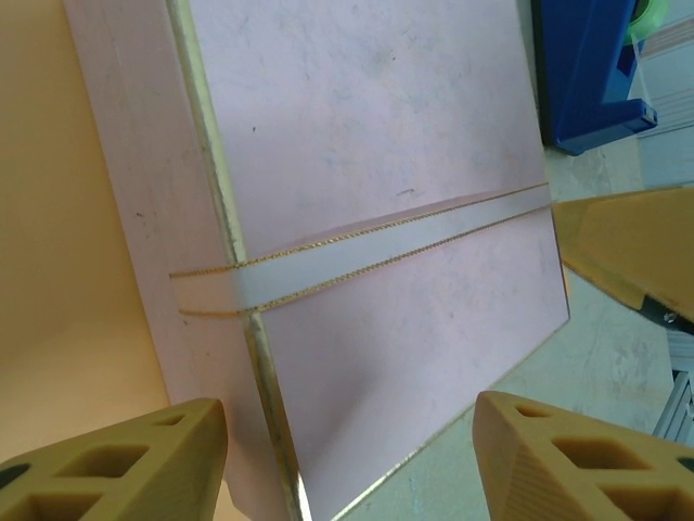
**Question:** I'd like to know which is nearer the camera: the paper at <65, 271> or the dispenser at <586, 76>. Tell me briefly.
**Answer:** The paper, it seems.

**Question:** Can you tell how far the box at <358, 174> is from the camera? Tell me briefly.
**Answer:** The camera is 10 cm from the box at <358, 174>.

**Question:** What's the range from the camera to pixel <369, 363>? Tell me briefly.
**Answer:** Depth: 10 cm.

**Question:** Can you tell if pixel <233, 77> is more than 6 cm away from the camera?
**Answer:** Yes

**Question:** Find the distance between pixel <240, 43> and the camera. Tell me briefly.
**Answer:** Roughly 8 cm.

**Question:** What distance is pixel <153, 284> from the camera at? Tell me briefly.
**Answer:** The depth is 12 cm.

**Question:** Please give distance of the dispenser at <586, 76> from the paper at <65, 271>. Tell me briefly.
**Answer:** Around 36 cm, point to point.

